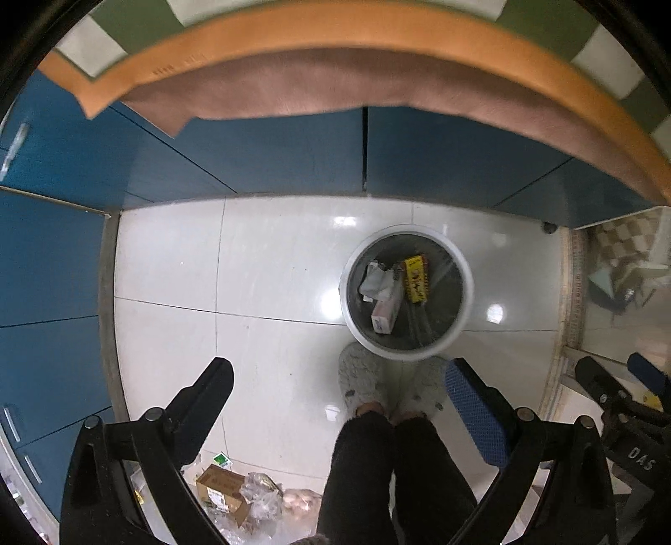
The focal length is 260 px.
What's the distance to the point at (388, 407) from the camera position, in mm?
707
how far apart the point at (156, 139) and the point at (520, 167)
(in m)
0.613
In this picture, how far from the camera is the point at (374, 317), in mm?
501
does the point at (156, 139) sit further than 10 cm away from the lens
Yes
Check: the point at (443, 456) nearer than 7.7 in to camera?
No
